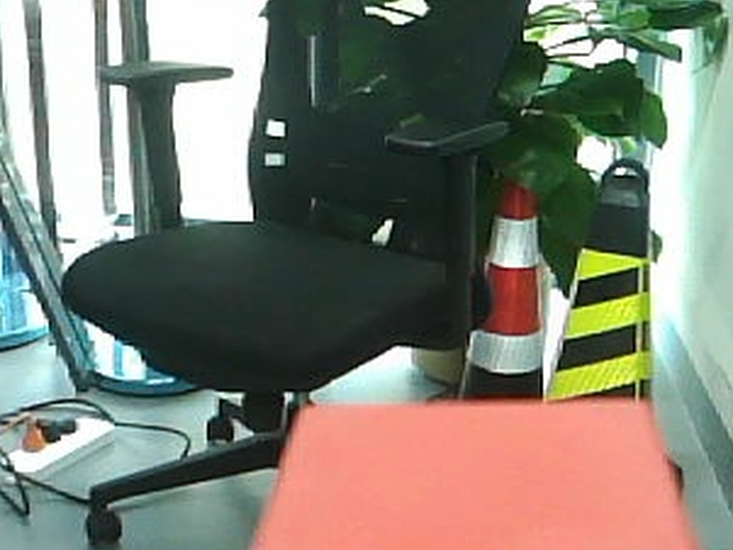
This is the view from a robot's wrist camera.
the point at (571,470) range from camera (meters) ... 0.09
the point at (722,200) range from camera (meters) ... 2.17
the point at (466,49) range from camera (meters) ... 1.83
the point at (641,271) range from camera (meters) ... 1.85
the point at (349,18) range from camera (meters) ... 1.93
the point at (383,546) range from camera (meters) ... 0.08
the point at (622,526) depth (meters) ... 0.08
